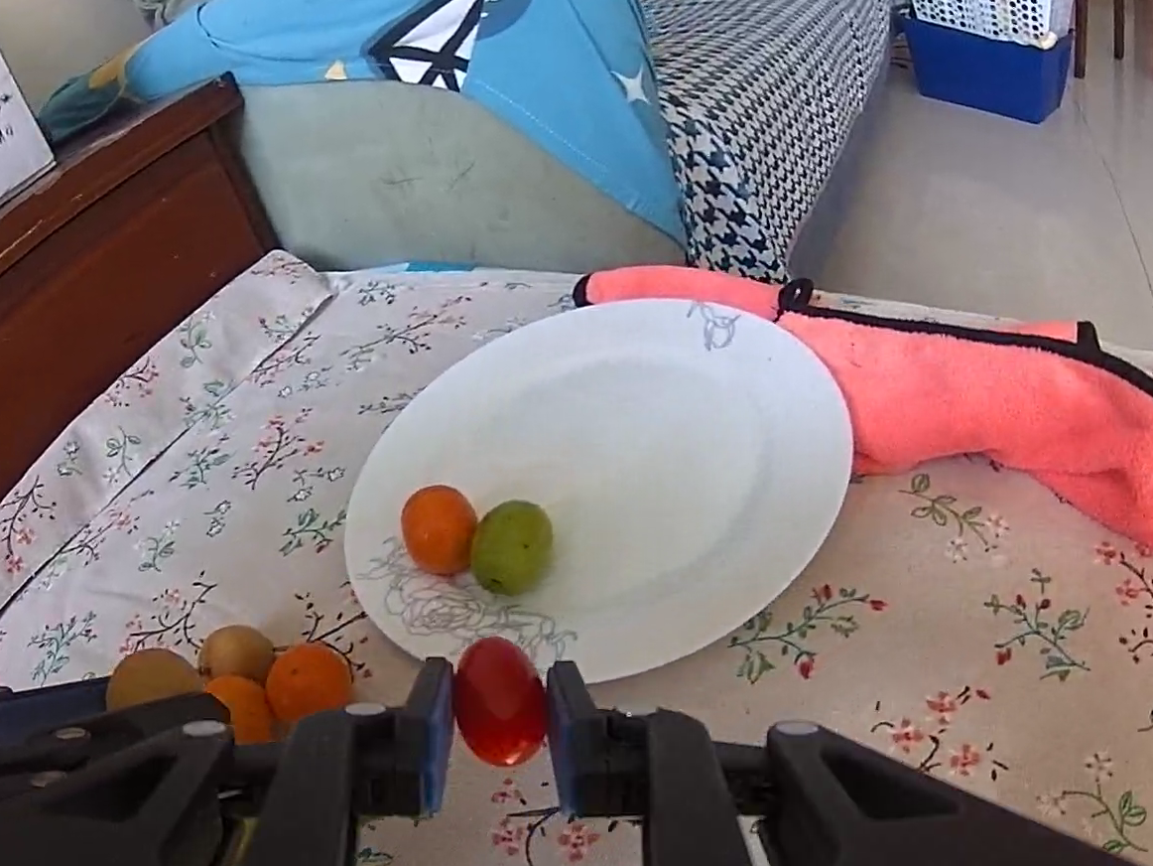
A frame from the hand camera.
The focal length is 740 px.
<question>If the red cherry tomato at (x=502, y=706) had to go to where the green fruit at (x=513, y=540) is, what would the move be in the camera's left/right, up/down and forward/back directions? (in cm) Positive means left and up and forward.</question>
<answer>[-0.5, 2.5, 12.3]</answer>
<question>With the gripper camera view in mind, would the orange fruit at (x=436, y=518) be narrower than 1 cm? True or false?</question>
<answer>false</answer>
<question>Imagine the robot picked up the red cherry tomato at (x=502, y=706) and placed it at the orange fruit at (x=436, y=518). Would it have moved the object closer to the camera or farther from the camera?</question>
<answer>farther</answer>
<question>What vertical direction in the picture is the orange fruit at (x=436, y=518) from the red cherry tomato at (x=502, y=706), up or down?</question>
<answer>up</answer>
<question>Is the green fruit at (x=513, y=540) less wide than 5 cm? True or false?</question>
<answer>true</answer>
